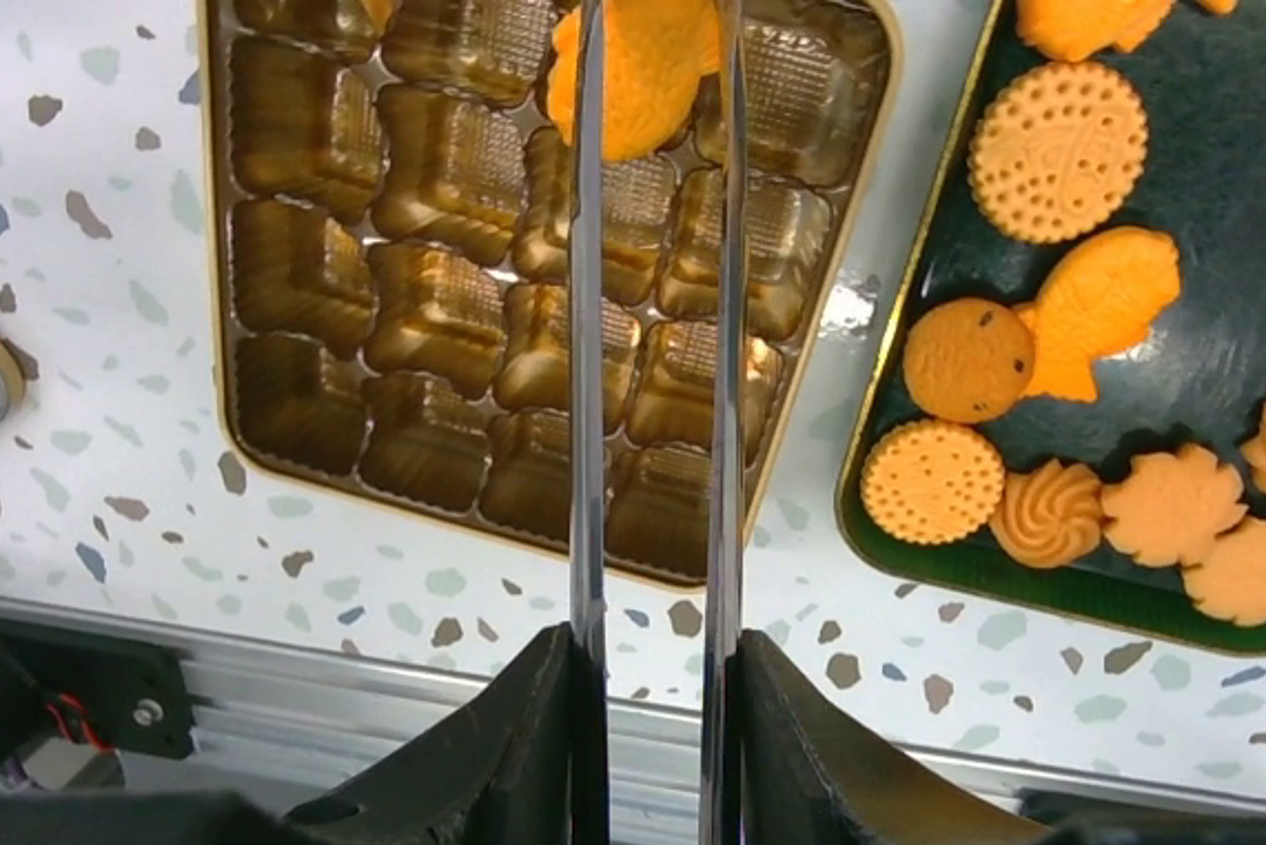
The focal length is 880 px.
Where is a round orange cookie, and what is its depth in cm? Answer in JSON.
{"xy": [1058, 145], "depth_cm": 24.6}
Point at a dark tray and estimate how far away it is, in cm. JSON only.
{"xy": [1251, 89], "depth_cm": 24.3}
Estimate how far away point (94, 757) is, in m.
0.47
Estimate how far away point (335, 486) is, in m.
0.30
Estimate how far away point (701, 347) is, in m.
0.29
